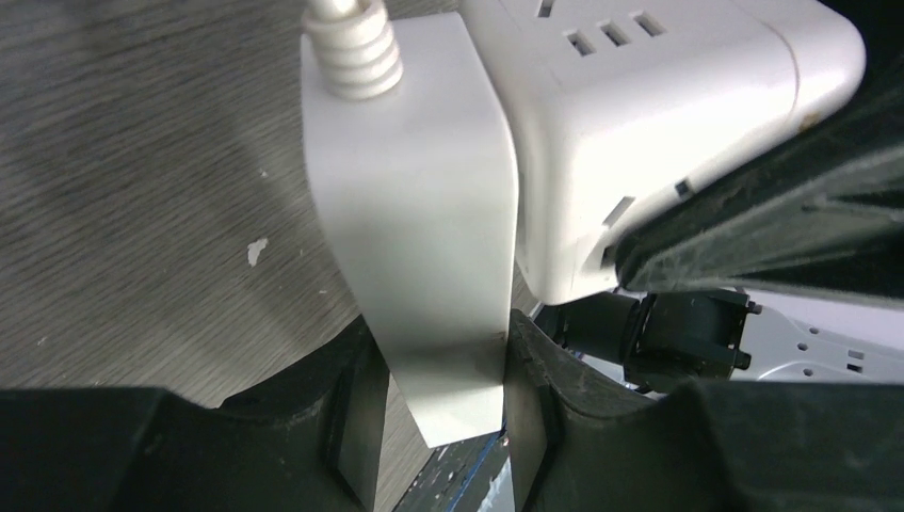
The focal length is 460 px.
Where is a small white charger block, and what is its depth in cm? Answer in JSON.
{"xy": [409, 149], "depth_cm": 6.9}
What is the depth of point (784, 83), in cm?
7.1
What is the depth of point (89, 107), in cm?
11.5
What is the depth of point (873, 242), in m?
0.101
